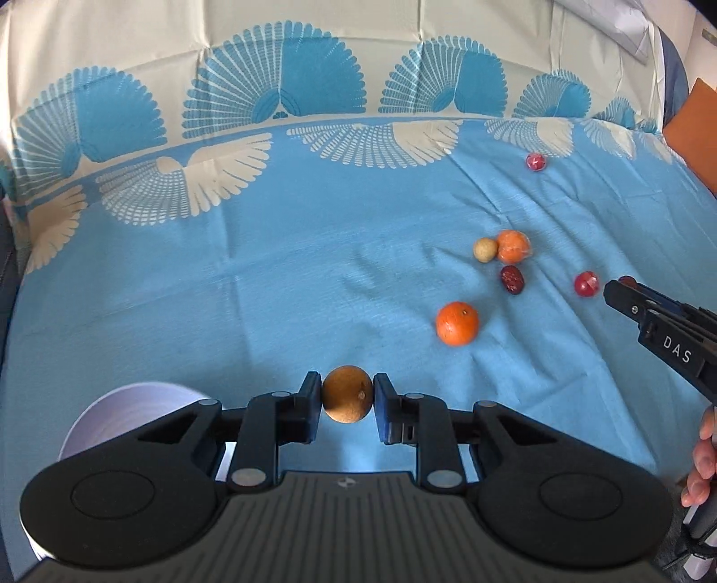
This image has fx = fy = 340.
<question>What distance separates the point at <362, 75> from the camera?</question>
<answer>416 mm</answer>
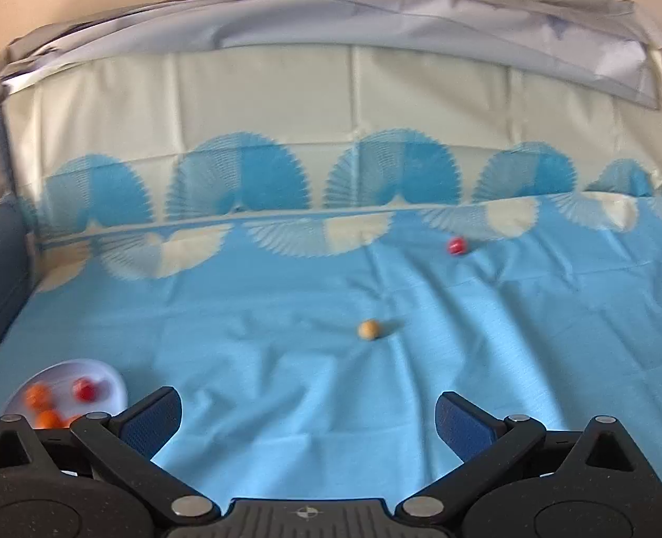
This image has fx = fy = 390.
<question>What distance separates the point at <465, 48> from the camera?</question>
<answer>619 mm</answer>
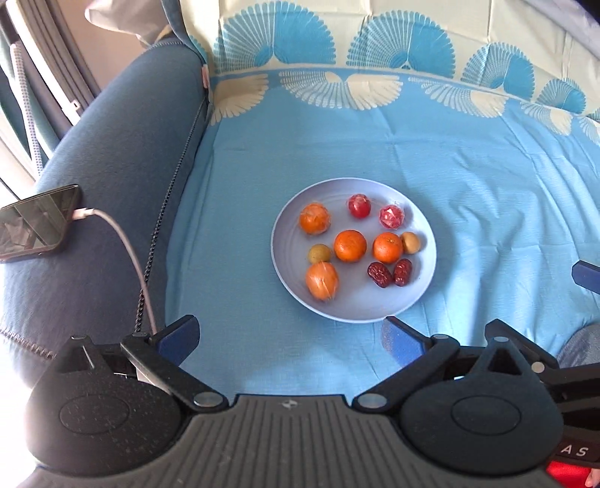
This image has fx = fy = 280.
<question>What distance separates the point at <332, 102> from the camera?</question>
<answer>489 mm</answer>
